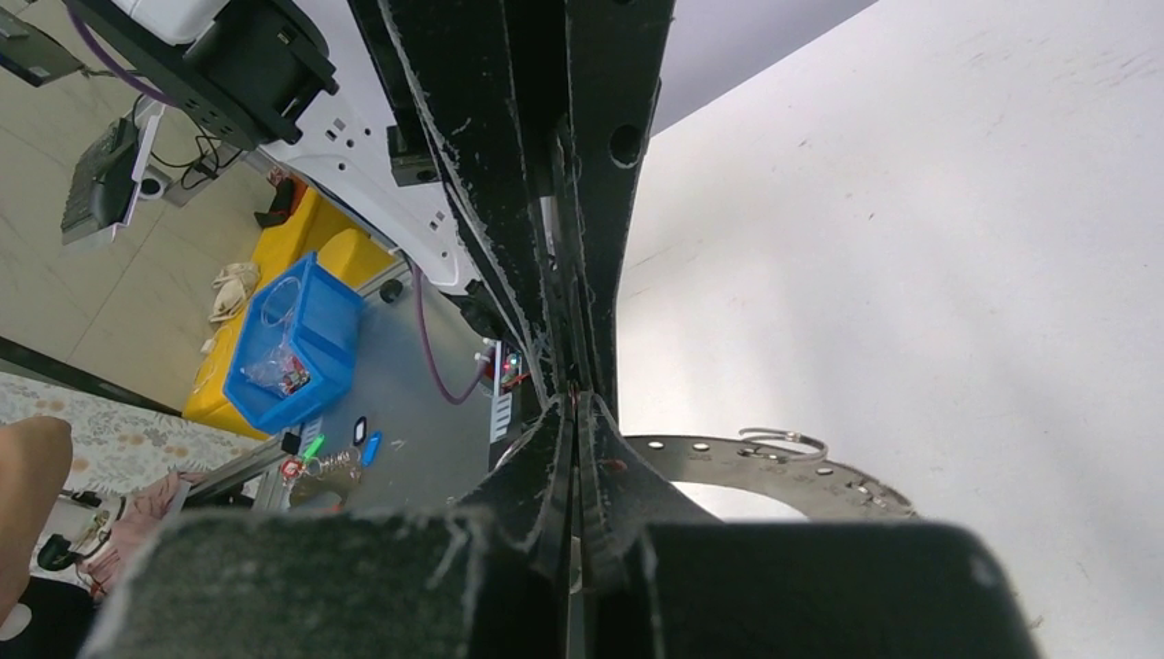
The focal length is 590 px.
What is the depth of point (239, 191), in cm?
310.6
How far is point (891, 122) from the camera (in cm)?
54.6
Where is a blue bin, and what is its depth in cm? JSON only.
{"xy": [305, 308], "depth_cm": 85.7}
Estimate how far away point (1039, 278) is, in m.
0.400
